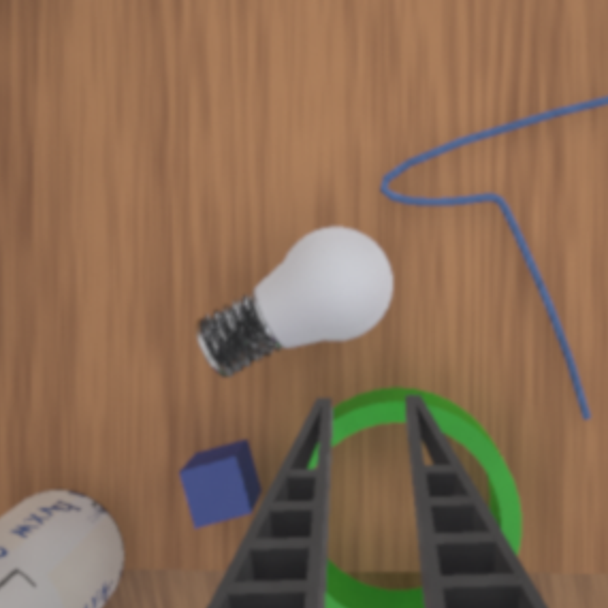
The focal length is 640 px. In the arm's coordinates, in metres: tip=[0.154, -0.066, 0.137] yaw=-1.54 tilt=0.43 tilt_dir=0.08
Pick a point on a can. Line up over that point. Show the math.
Can: pixel (3, 587)
Where the gripper would land: (373, 341)
Error right in the image ≈ -0.115 m
Error up in the image ≈ -0.062 m
Image right, in the arm's axes = (cos(yaw), sin(yaw)) = (cos(-1.54), sin(-1.54)) = (0.031, -1.000)
Image up, in the arm's axes = (-sin(yaw), cos(yaw)) = (1.000, 0.031)
Move = error right × image right + error up × image up = -0.115 × (0.031, -1.000) + (-0.062) × (1.000, 0.031) = (-0.066, 0.113) m
Target = tip + move = (0.154, -0.066) + (-0.066, 0.113) = (0.088, 0.047) m
Distance to move = √((-0.066)² + 0.113²) = 0.131 m
Lined up before the move (within 0.02 m)? 0.131 ≥ 0.02, so no
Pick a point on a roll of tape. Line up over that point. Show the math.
Roll of tape: pixel (391, 604)
Where the gripper would land: (373, 341)
Error right in the image ≈ 0.005 m
Error up in the image ≈ -0.102 m
Image right, in the arm's axes = (cos(yaw), sin(yaw)) = (cos(-1.54), sin(-1.54)) = (0.031, -1.000)
Image up, in the arm's axes = (-sin(yaw), cos(yaw)) = (1.000, 0.031)
Move = error right × image right + error up × image up = 0.005 × (0.031, -1.000) + (-0.102) × (1.000, 0.031) = (-0.102, -0.008) m
Target = tip + move = (0.154, -0.066) + (-0.102, -0.008) = (0.052, -0.074) m
Distance to move = √((-0.102)² + (-0.008)²) = 0.102 m
Lined up before the move (within 0.02 m)? 0.102 ≥ 0.02, so no
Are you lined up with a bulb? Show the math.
Bulb: pixel (301, 301)
Where the gripper would land: (373, 341)
Error right in the image ≈ -0.024 m
Error up in the image ≈ 0.021 m
Image right, in the arm's axes = (cos(yaw), sin(yaw)) = (cos(-1.54), sin(-1.54)) = (0.031, -1.000)
Image up, in the arm's axes = (-sin(yaw), cos(yaw)) = (1.000, 0.031)
Move = error right × image right + error up × image up = -0.024 × (0.031, -1.000) + 0.021 × (1.000, 0.031) = (0.020, 0.025) m
Target = tip + move = (0.154, -0.066) + (0.020, 0.025) = (0.174, -0.041) m
Distance to move = √(0.020² + 0.025²) = 0.032 m
Lined up (within 0.02 m)? 0.032 ≥ 0.02, so no
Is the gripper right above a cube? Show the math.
Cube: pixel (220, 483)
Where the gripper would land: (373, 341)
Error right in the image ≈ -0.059 m
Error up in the image ≈ -0.049 m
Image right, in the arm's axes = (cos(yaw), sin(yaw)) = (cos(-1.54), sin(-1.54)) = (0.031, -1.000)
Image up, in the arm's axes = (-sin(yaw), cos(yaw)) = (1.000, 0.031)
Move = error right × image right + error up × image up = -0.059 × (0.031, -1.000) + (-0.049) × (1.000, 0.031) = (-0.051, 0.057) m
Target = tip + move = (0.154, -0.066) + (-0.051, 0.057) = (0.103, -0.009) m
Distance to move = √((-0.051)² + 0.057²) = 0.076 m
Lined up (within 0.02 m)? 0.076 ≥ 0.02, so no
